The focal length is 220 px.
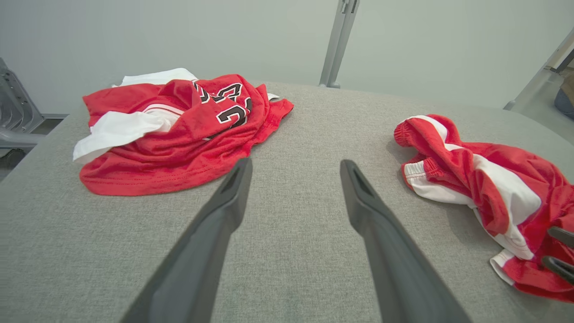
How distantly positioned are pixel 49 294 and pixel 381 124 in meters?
0.428

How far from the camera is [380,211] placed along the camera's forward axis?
73mm

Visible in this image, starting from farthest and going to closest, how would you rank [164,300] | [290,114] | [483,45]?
[483,45] > [290,114] > [164,300]

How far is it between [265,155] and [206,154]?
0.070m

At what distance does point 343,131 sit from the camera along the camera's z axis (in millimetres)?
332

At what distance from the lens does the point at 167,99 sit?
0.273 m

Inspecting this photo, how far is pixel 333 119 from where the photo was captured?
0.354 metres

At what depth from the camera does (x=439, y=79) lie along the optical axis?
80.9 centimetres

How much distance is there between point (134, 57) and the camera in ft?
2.052

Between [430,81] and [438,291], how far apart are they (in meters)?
0.967

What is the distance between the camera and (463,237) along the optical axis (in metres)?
0.231

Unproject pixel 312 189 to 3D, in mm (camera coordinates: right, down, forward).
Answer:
(29, 38, 247)

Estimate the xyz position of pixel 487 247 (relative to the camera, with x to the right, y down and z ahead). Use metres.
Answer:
(0.218, 0.101, 0.228)

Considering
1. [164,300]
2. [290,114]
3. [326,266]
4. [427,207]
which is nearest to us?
[164,300]

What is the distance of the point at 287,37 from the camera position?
0.646 m

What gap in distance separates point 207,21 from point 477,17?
83.8 cm

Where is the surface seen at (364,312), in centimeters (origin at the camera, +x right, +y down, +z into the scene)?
(6.5, 13.1, 17.8)

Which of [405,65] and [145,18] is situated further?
[405,65]

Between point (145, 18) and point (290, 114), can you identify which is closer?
point (290, 114)

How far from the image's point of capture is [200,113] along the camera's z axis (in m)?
0.244

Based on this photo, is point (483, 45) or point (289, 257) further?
point (483, 45)

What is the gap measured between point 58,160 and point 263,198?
24.4 cm

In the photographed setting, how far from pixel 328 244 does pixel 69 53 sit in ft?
2.788
